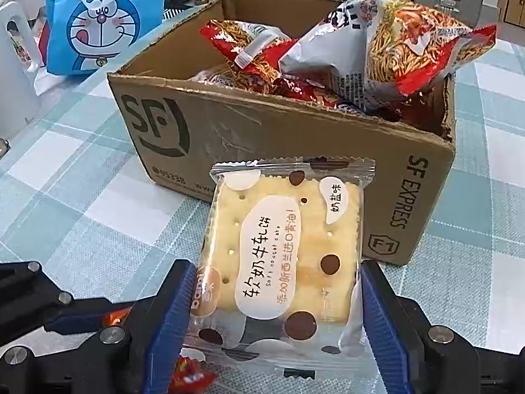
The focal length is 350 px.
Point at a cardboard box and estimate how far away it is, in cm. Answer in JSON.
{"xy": [259, 142], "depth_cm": 19.5}
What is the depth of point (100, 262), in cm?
24.4
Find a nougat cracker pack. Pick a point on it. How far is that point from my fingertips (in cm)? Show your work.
Where the fingertips would meet: at (278, 278), depth ≈ 12.9 cm
Nougat cracker pack: at (278, 250), depth ≈ 11.8 cm
Forward = object depth - fingertip depth = 11.8 - 12.9 = -1.1 cm
Right of the fingertips ≈ 0.0 cm
Down from the fingertips ≈ -1.3 cm
Total distance = sqrt(forward^2 + right^2 + down^2) = sqrt((-1.1)^2 + 0.0^2 + (-1.3)^2) = 1.7 cm
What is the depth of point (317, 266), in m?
0.114
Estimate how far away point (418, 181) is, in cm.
16.4
